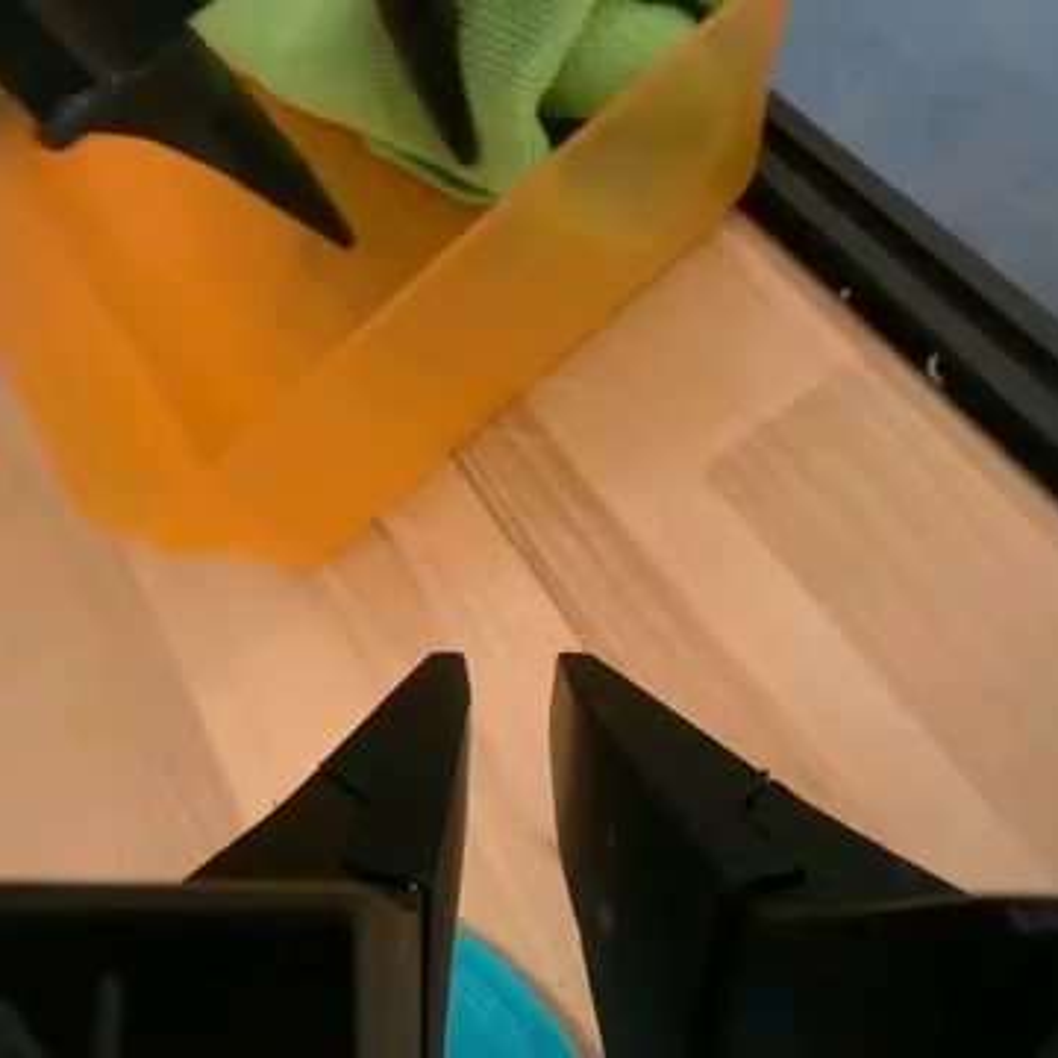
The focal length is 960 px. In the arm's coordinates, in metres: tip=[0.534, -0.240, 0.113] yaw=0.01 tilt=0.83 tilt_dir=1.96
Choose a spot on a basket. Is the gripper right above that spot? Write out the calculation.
Basket: pixel (362, 383)
Where the gripper would land: (674, 820)
Offset right in the picture ≈ -0.047 m
Offset up in the picture ≈ 0.084 m
Picture right, in the arm's axes = (cos(yaw), sin(yaw)) = (cos(0.01), sin(0.01)) = (1.000, 0.010)
Picture up, in the arm's axes = (-sin(yaw), cos(yaw)) = (-0.010, 1.000)
Move = offset right · picture right + offset up · picture up = -0.047 · (1.000, 0.010) + 0.084 · (-0.010, 1.000) = (-0.048, 0.084) m
Target = tip + move = (0.534, -0.240) + (-0.048, 0.084) = (0.486, -0.156) m
Length of the move = √((-0.048)² + 0.084²) = 0.097 m
Lined up (within 0.02 m)? 0.097 ≥ 0.02, so no
